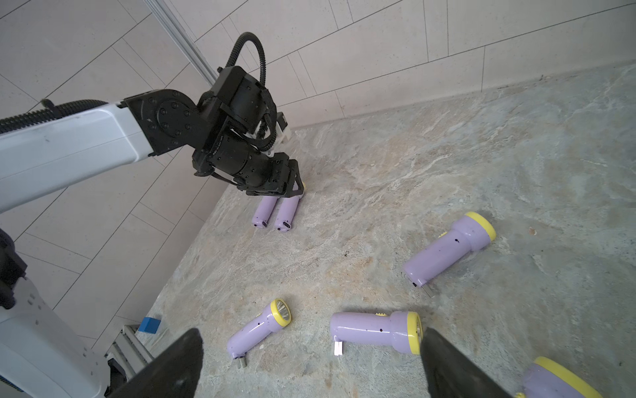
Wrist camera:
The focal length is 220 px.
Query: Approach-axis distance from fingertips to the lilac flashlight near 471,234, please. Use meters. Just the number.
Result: 0.194
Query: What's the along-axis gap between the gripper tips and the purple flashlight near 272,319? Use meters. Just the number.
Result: 0.201
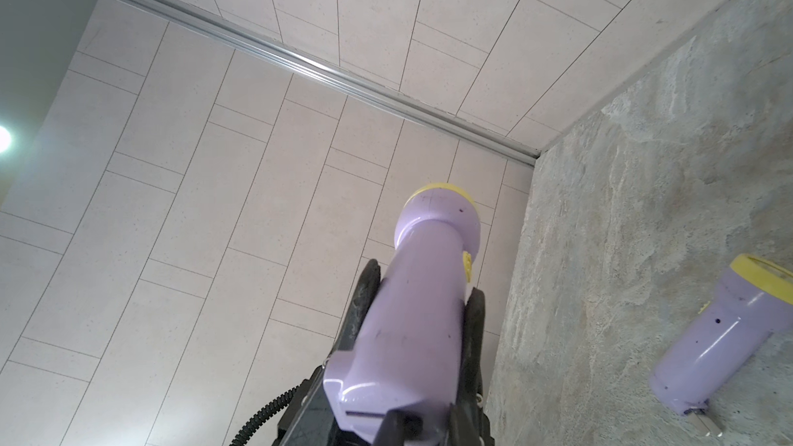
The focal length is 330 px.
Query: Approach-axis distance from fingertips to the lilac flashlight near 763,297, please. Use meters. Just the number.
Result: 0.118
